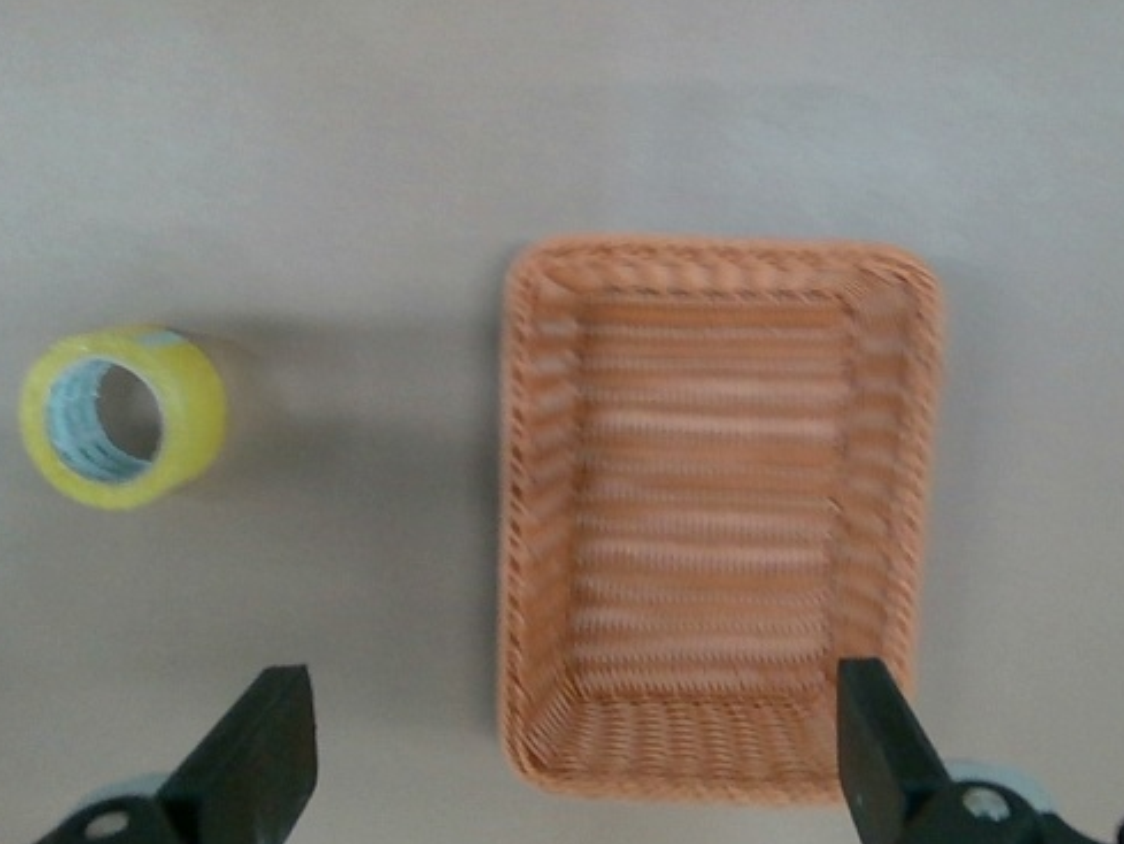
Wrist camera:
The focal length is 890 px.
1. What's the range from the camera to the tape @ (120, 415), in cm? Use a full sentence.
The distance from the camera to the tape @ (120, 415) is 59.1 cm.
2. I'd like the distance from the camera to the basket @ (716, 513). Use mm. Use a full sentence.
The distance between the lens and the basket @ (716, 513) is 576 mm.
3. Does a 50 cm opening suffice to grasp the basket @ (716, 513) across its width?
Yep.
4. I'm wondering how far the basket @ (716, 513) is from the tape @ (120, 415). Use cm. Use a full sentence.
The Euclidean distance from the tape @ (120, 415) to the basket @ (716, 513) measures 40.2 cm.
